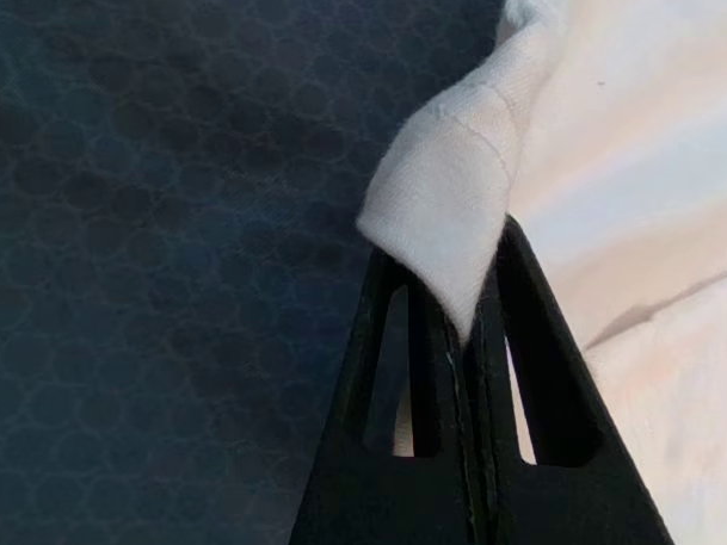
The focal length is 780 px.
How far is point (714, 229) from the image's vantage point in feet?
0.724

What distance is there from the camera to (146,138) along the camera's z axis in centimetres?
13.9

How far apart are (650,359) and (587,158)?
0.191 feet

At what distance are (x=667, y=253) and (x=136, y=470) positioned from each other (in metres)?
0.148

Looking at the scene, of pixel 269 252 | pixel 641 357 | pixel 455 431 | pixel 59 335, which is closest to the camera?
pixel 455 431

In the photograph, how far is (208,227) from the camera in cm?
14.4

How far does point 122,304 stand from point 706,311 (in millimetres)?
167

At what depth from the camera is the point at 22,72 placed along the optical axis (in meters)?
0.128

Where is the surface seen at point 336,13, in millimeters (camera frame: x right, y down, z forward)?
(-6, -54, 161)

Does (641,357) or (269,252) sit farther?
(641,357)

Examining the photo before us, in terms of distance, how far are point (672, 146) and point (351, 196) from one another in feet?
0.342

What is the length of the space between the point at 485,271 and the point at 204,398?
63 millimetres

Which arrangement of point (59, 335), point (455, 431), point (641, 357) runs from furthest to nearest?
1. point (641, 357)
2. point (59, 335)
3. point (455, 431)

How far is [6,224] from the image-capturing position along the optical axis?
12.5 centimetres

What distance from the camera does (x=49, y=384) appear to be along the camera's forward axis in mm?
128

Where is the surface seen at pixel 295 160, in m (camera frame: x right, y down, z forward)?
(-0.014, -0.022, 0.155)

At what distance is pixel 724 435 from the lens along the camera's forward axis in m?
0.231

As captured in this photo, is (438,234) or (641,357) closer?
(438,234)

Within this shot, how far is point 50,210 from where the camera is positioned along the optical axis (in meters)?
0.129

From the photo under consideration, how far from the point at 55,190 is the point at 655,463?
167 millimetres

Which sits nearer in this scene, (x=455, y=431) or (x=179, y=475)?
(x=455, y=431)

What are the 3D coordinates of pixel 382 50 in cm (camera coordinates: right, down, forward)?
(0.4, -4.8, 16.8)

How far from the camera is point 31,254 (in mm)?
127
